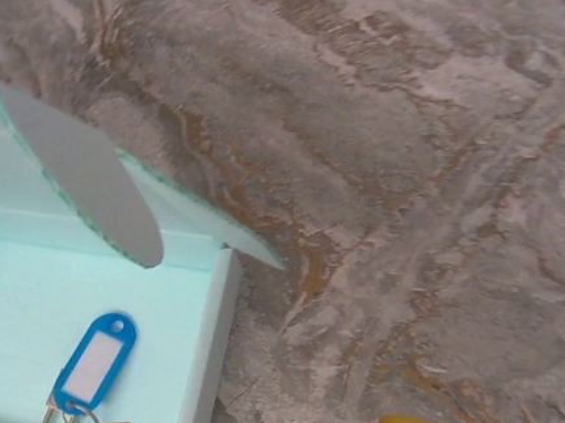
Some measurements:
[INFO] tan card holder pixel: Tan card holder not visible
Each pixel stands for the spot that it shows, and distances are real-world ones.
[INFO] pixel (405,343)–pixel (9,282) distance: 0.194m
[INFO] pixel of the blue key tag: (93,366)
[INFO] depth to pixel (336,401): 0.213m
